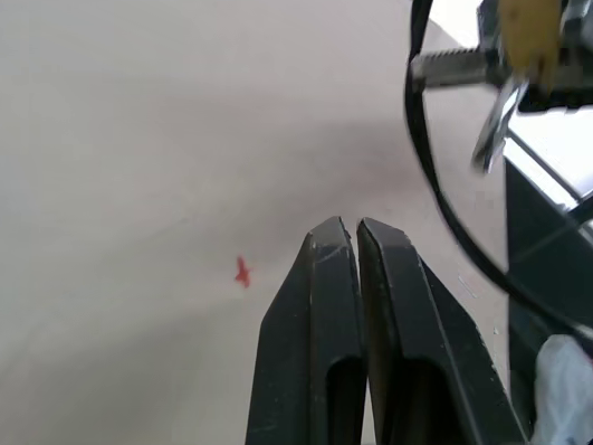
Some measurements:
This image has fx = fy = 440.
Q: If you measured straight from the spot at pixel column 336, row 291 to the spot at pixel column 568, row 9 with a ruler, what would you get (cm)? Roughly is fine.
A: 11 centimetres.
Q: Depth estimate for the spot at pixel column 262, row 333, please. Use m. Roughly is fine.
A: 0.07 metres.
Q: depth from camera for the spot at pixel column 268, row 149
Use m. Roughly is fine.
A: 0.27 metres.
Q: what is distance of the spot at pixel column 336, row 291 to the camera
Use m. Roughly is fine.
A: 0.07 metres.
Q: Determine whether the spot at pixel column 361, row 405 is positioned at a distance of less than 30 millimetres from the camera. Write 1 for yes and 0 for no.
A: 0
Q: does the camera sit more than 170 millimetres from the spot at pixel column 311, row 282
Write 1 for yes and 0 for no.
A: 0
